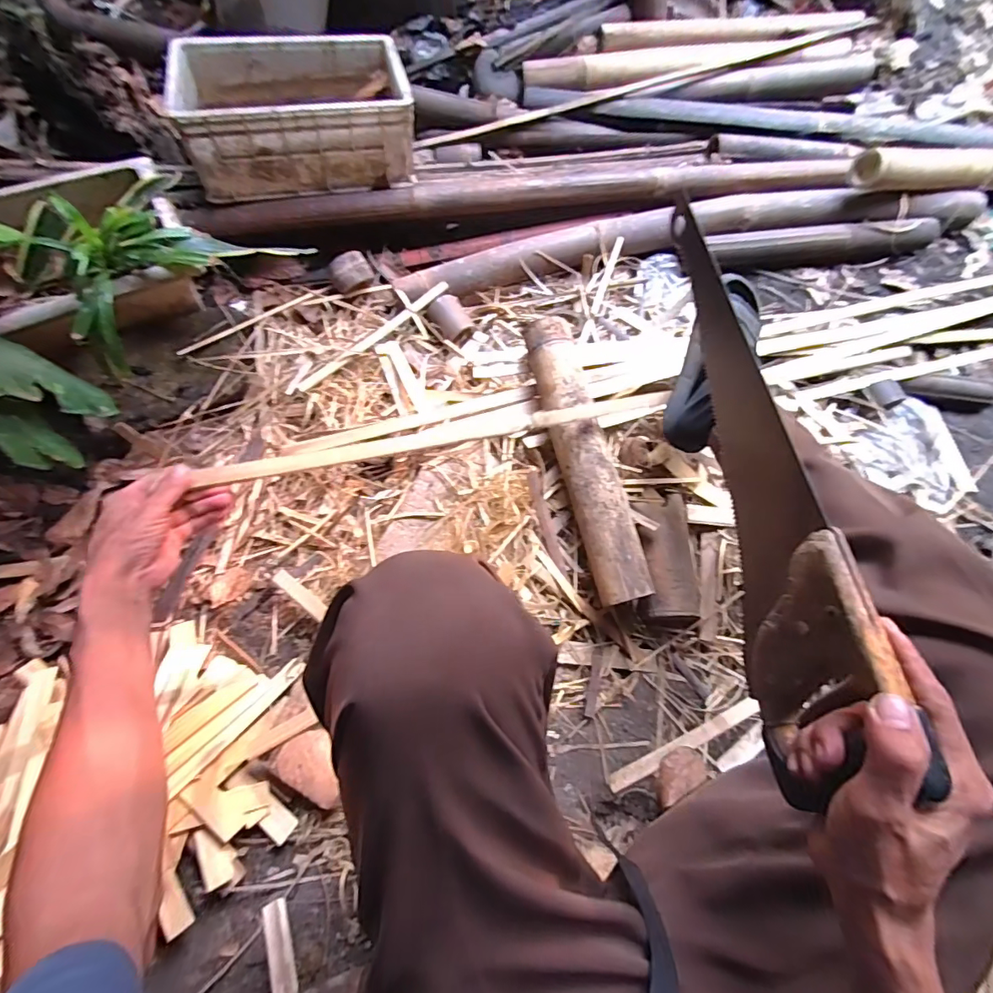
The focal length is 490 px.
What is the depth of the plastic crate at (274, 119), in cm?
92.9
